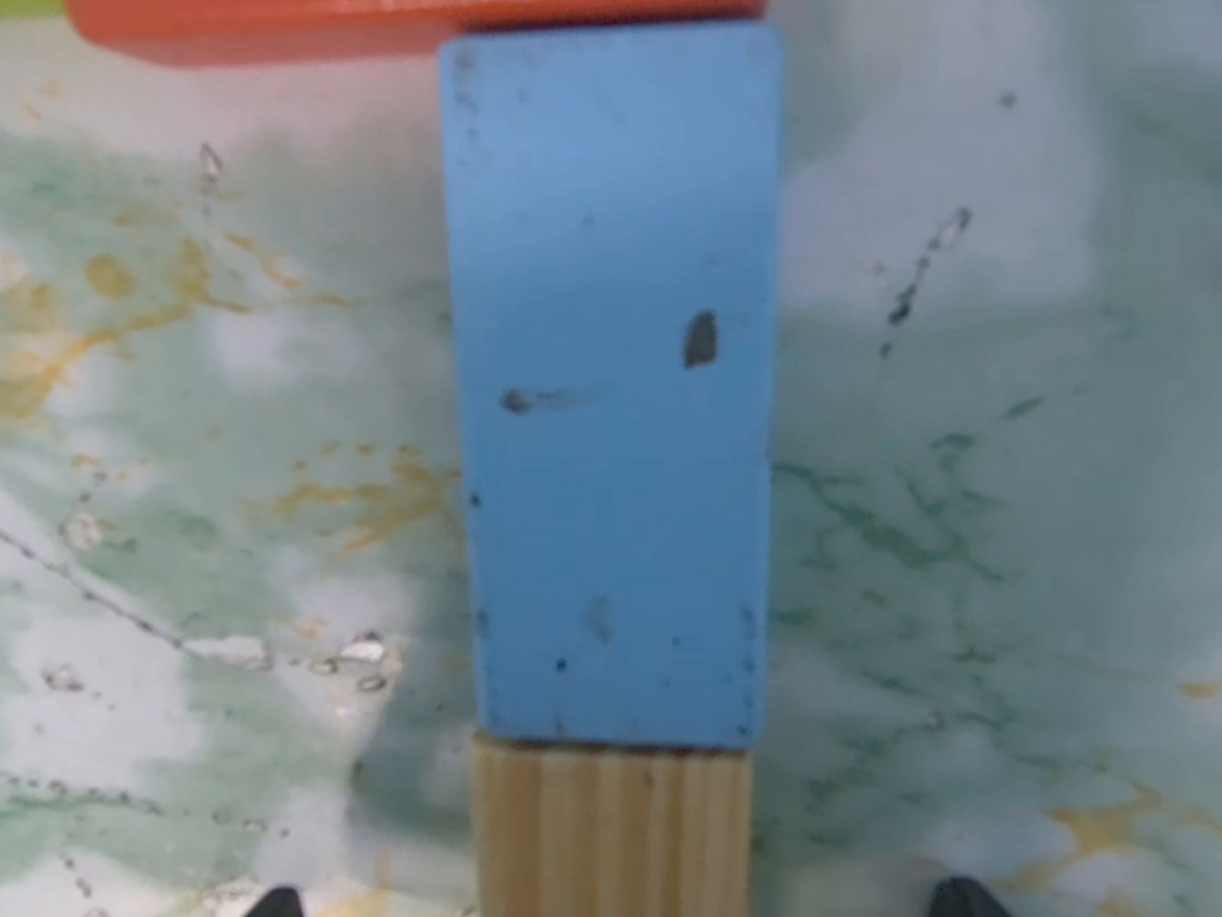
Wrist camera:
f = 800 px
How broad is the blue block at 607,129, in millimeters? Digits only.
28
